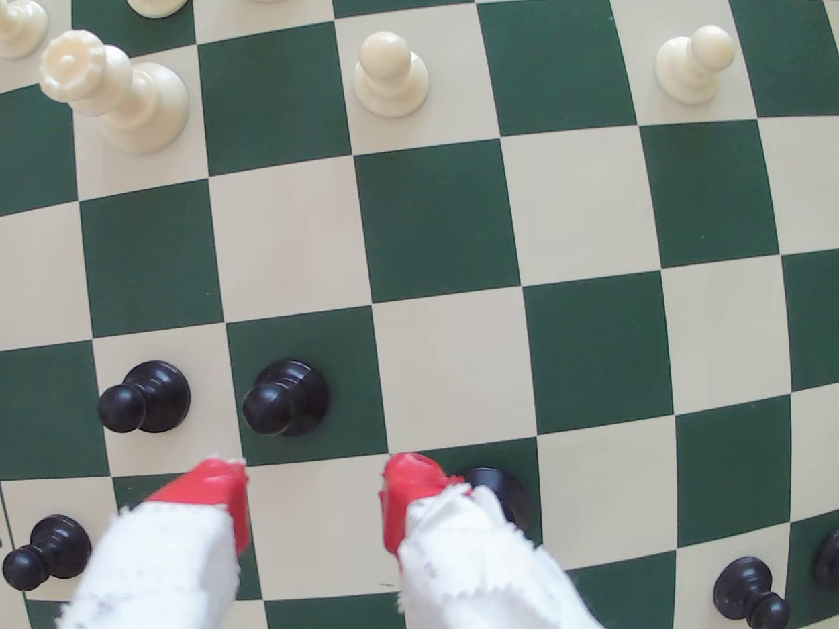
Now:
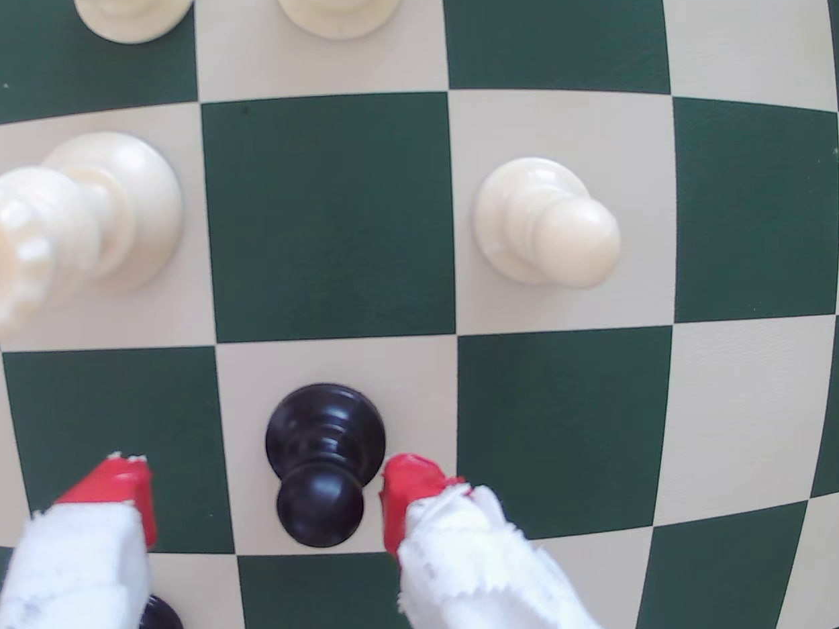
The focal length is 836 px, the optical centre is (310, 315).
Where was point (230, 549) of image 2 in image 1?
[222, 321]
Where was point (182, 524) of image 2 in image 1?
[191, 306]
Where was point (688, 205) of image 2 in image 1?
[498, 64]
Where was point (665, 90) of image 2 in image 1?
[470, 0]
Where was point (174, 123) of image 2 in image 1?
[183, 57]
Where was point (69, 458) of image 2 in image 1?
[119, 267]
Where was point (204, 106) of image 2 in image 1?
[199, 46]
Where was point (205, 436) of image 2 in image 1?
[205, 239]
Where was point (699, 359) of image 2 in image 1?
[528, 162]
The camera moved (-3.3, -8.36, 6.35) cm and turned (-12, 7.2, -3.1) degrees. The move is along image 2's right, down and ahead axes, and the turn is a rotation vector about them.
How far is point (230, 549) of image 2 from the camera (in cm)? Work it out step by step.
In image 1: (222, 321)
Lens distortion: too large to triangulate
Depth by eye: about 13.7 cm
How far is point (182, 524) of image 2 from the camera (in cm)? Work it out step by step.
In image 1: (191, 306)
Lens distortion: too large to triangulate
Depth by eye: about 13.6 cm
